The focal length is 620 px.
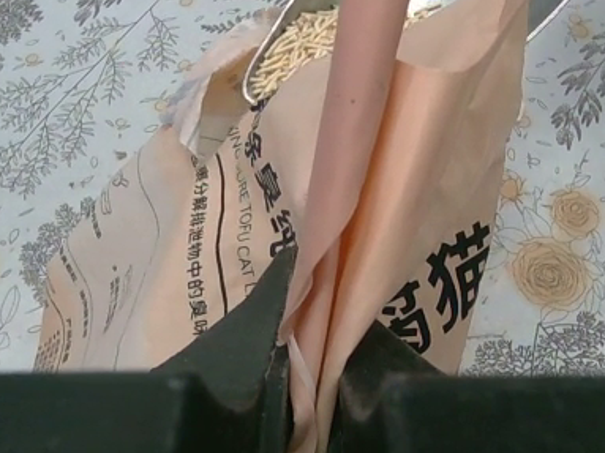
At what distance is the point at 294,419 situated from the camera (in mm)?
84

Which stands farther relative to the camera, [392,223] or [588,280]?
[588,280]

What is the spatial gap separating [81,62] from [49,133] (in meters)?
0.056

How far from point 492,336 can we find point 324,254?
9.89 inches

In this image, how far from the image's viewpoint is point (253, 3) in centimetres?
41.5

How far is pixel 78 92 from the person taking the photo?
1.262 ft

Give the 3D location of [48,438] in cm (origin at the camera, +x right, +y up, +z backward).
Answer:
(-1.3, -1.1, -3.3)

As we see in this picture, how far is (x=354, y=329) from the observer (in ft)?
0.282

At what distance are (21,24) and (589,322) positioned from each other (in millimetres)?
395

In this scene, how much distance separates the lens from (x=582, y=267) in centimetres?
32.8

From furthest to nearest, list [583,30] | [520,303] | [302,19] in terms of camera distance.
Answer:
1. [583,30]
2. [520,303]
3. [302,19]

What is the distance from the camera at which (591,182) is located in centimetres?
35.0

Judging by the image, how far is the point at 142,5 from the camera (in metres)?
0.416

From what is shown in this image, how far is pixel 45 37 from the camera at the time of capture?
0.405 metres

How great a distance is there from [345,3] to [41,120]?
0.342 m

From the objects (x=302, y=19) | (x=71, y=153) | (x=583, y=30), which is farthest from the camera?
(x=583, y=30)

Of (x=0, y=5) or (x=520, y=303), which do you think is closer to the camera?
(x=520, y=303)

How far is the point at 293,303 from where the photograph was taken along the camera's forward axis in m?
0.087

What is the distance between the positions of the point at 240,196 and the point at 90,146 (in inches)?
9.01

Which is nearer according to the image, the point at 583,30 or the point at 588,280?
the point at 588,280

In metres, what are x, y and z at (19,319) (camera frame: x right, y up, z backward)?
(-0.144, -0.047, -0.321)

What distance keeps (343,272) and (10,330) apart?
0.283 meters

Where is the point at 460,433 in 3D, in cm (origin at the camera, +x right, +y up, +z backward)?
(0.9, -1.2, -3.6)
